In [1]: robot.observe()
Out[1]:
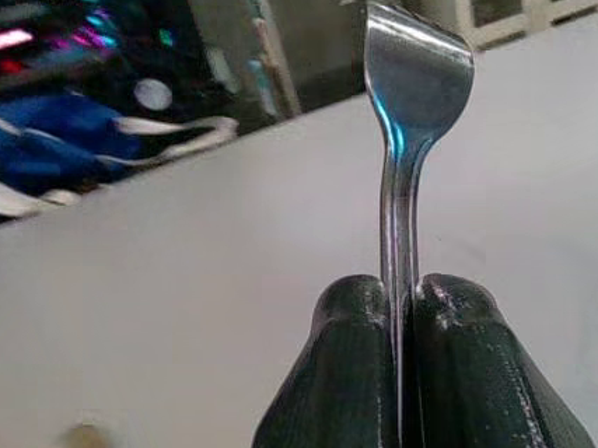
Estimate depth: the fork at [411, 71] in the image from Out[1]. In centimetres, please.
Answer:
Approximately 11.9 centimeters.
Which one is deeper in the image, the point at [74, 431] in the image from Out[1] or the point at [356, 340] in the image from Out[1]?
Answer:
The point at [74, 431] in the image from Out[1].
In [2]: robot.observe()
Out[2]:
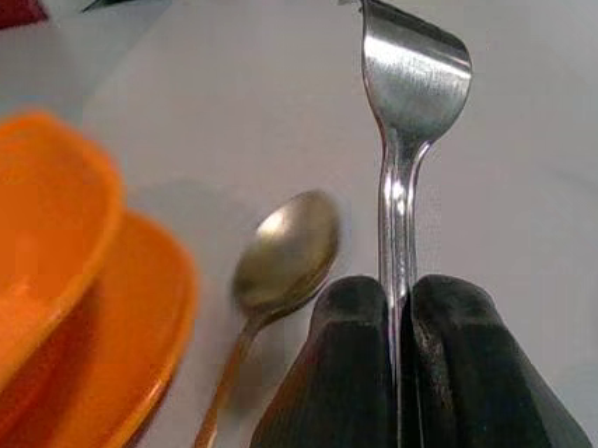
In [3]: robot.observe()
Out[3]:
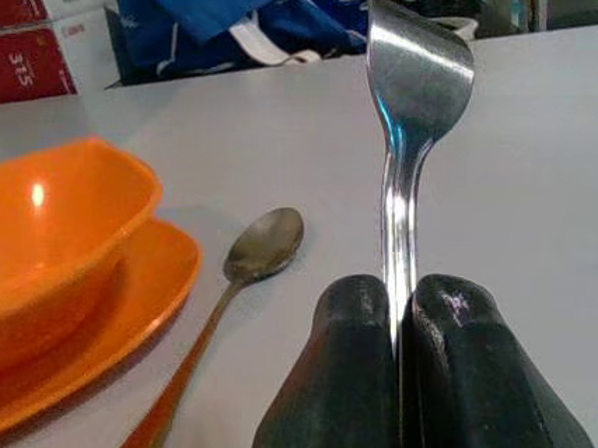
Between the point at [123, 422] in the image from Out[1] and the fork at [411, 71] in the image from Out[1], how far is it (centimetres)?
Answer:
Approximately 24.8 centimeters.
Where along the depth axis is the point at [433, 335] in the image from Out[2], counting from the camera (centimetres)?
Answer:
Approximately 7.5 centimeters.
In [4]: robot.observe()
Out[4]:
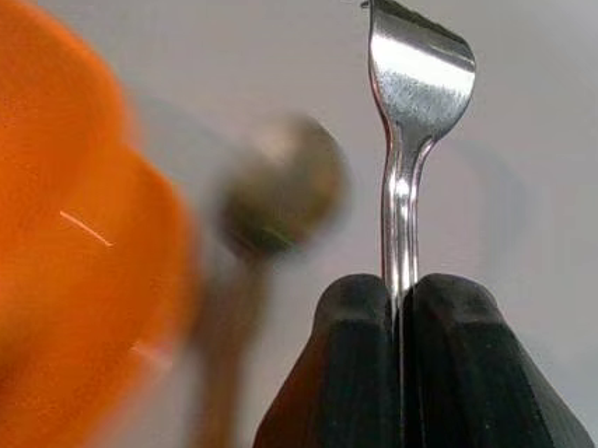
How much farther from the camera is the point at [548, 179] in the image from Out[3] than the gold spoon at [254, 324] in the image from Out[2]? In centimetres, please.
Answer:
13.9 centimeters.
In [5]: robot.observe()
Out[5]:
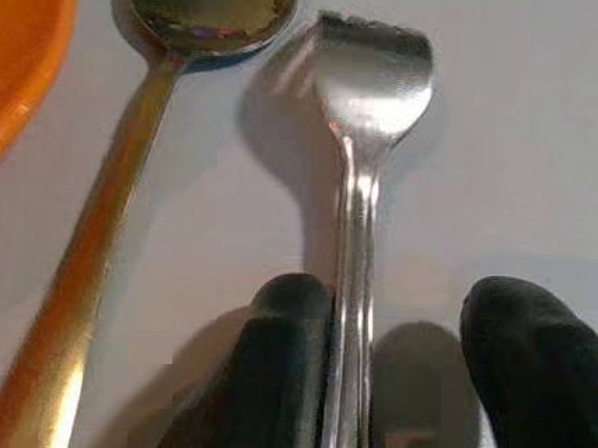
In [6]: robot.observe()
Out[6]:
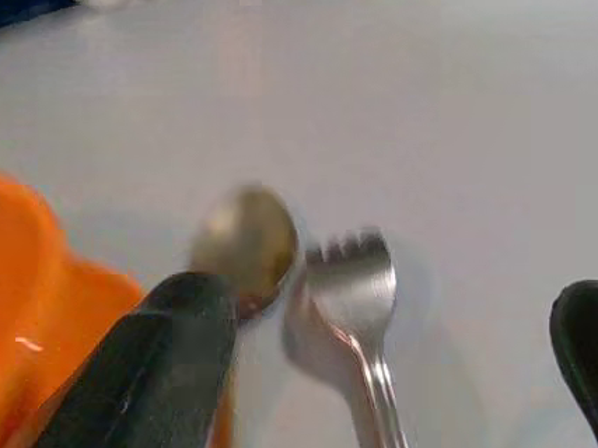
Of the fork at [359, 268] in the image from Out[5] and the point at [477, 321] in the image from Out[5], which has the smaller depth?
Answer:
The point at [477, 321] in the image from Out[5].
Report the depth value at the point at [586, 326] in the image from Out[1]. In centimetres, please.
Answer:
Approximately 25.3 centimeters.
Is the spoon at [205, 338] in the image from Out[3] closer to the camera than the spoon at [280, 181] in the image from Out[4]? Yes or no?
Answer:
No.
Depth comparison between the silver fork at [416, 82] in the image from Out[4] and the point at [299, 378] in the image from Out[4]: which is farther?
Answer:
The silver fork at [416, 82] in the image from Out[4].
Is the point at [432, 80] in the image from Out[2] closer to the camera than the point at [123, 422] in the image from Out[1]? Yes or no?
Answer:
Yes.
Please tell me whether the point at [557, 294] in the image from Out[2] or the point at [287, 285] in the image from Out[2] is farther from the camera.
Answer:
The point at [287, 285] in the image from Out[2].
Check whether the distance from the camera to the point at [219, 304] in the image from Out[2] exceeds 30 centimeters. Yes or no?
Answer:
No.
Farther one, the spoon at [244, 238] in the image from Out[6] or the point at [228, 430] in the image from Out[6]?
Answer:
The spoon at [244, 238] in the image from Out[6].
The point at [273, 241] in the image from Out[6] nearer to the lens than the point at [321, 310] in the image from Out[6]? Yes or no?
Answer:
No.
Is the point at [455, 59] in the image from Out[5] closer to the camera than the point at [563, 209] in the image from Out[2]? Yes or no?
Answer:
Yes.
